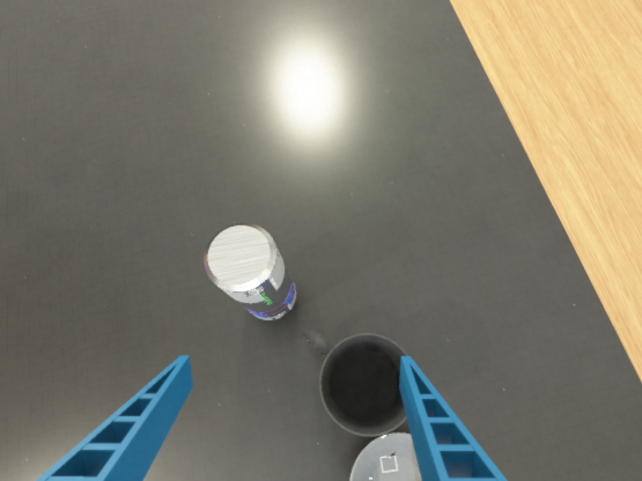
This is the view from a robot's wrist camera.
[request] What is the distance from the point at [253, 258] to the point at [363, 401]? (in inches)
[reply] About 7.3 inches.
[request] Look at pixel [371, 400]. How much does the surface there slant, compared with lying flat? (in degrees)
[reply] About 0°.
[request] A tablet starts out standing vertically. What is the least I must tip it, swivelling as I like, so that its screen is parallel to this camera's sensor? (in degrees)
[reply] About 69°.
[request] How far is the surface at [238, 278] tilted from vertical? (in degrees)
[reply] About 89°.
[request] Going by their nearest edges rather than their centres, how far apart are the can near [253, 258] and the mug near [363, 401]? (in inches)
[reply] About 1.3 inches.
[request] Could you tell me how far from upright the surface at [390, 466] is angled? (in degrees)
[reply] About 90°.
